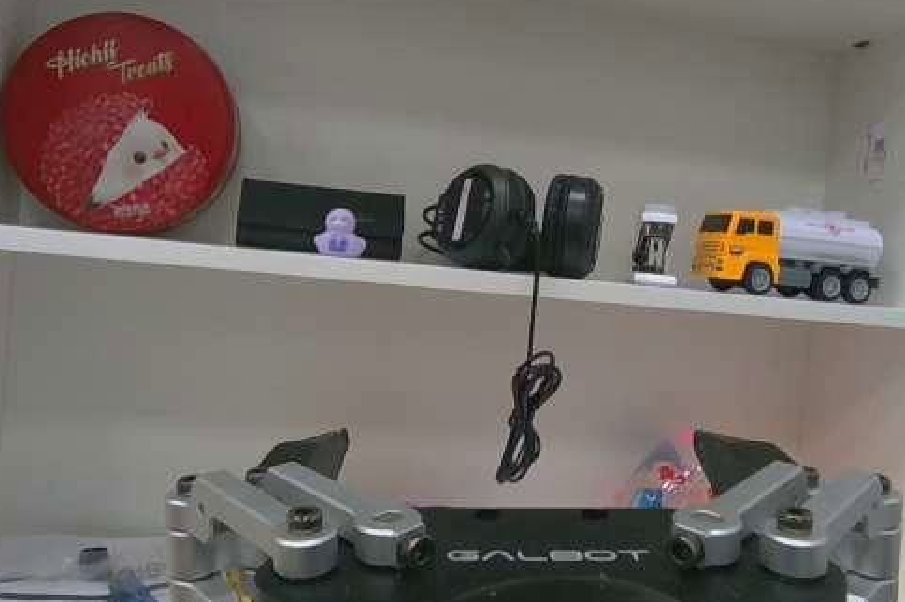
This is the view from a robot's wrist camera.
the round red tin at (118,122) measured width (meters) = 0.222
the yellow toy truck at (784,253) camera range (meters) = 0.769
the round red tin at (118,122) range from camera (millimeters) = 710
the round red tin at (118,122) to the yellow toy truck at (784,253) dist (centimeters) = 68.5
